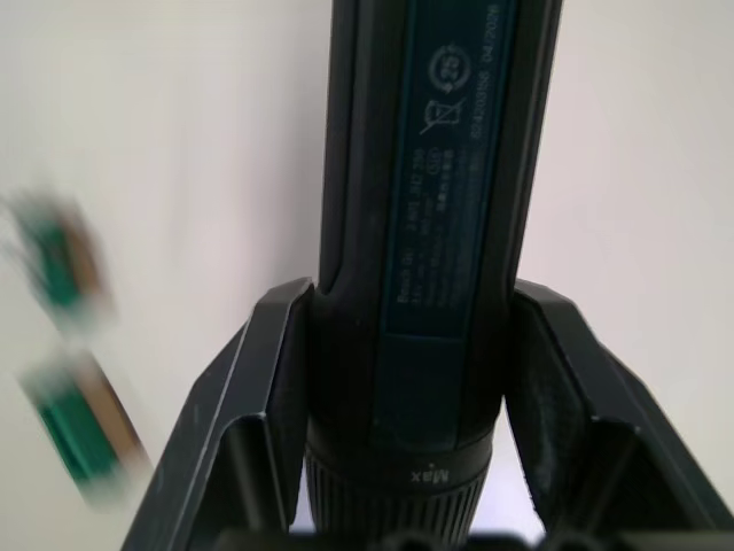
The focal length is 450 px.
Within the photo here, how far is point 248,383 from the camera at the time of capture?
0.062m

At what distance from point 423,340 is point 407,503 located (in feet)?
0.108

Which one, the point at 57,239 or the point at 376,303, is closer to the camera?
the point at 376,303

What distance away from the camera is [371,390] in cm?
7.5

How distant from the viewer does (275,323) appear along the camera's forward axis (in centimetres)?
7.2

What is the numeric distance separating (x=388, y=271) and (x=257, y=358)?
0.076ft

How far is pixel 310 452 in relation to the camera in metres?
0.088

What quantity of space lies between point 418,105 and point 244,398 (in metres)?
0.047

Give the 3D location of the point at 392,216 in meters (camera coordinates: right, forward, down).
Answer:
(0.004, 0.066, -0.008)

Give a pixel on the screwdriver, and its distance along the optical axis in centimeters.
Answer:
(437, 207), 6.6 centimeters

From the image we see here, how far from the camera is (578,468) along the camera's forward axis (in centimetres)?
6.1

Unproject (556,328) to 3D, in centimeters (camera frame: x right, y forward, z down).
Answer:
(2.9, 6.7, 0.8)

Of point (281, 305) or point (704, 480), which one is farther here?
point (281, 305)

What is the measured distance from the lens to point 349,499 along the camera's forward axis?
0.084 m

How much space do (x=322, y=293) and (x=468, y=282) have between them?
0.081 ft

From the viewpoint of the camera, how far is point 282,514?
0.215ft

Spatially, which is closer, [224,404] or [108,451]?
[224,404]

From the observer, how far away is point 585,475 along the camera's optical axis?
0.061m
